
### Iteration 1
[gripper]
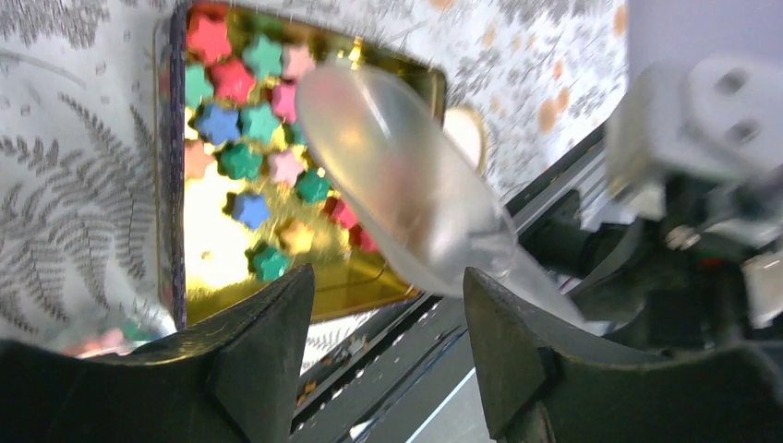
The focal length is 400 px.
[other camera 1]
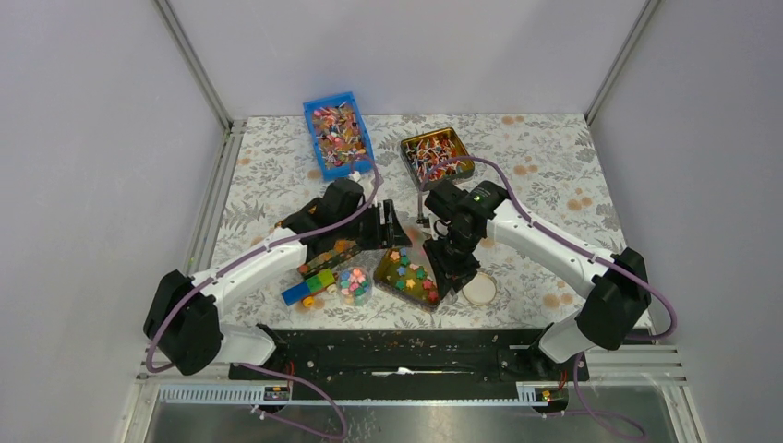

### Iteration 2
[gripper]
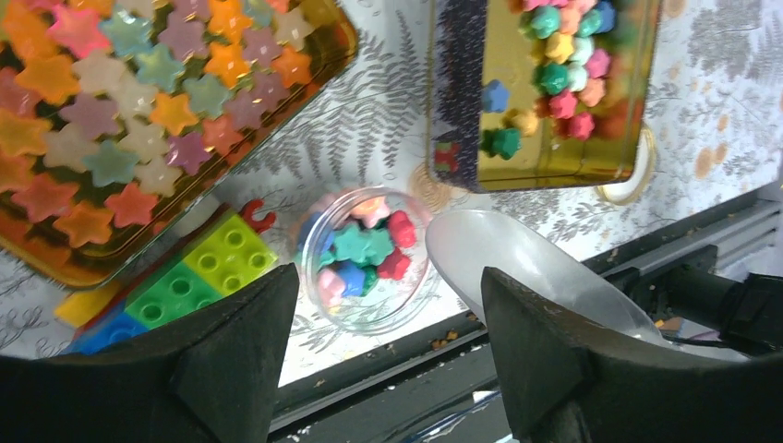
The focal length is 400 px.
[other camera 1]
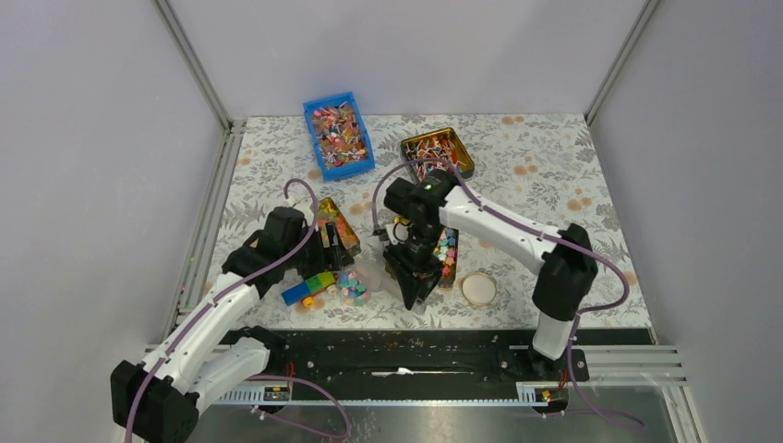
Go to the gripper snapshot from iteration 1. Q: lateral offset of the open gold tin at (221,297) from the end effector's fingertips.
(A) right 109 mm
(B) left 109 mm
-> B
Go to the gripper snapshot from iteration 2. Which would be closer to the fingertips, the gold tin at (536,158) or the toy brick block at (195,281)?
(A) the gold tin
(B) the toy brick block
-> B
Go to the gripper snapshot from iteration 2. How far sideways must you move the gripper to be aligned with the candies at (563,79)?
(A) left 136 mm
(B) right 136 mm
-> B
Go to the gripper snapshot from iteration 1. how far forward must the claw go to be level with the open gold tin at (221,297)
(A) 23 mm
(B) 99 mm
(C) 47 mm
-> C
